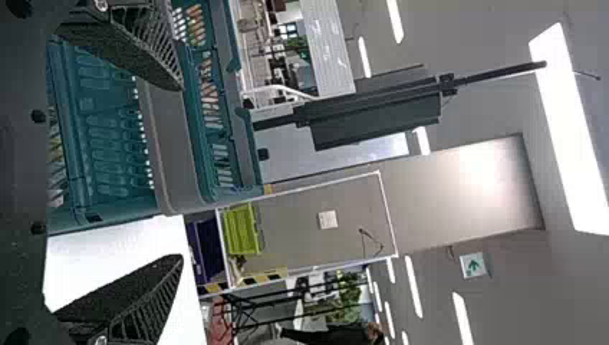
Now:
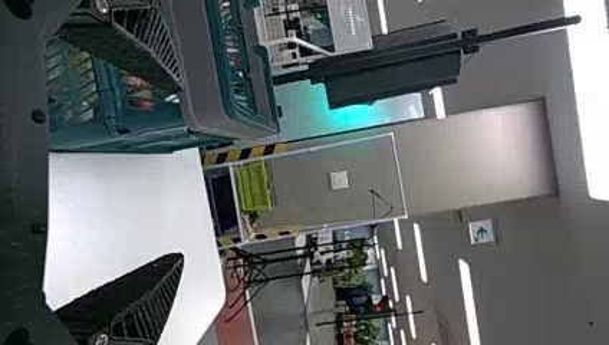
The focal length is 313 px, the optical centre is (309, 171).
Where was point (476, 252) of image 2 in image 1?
[469, 285]
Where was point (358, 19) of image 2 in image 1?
[340, 64]
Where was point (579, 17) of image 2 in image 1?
[545, 63]
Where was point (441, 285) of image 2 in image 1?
[437, 320]
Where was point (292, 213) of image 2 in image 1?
[281, 255]
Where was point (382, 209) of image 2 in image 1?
[372, 248]
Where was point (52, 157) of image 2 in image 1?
hidden
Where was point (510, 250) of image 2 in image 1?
[503, 284]
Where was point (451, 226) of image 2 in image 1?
[443, 260]
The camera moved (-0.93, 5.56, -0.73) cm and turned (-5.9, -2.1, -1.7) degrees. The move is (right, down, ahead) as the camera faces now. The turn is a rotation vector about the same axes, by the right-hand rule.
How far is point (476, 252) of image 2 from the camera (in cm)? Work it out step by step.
In image 1: (469, 285)
Lens distortion: small
Corrected for the turn = (469, 285) rotated by (5.9, 2.1, 1.7) degrees = (475, 256)
Disparity in y = 256 - 252 = 4 px, too small to triangulate
Depth ≈ 375.4 cm
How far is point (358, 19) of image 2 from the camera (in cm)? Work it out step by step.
In image 1: (340, 64)
Lens distortion: small
Corrected for the turn = (340, 64) rotated by (5.9, 2.1, 1.7) degrees = (357, 27)
Disparity in y = 27 - 19 = 8 px, too small to triangulate
Depth ≈ 159.4 cm
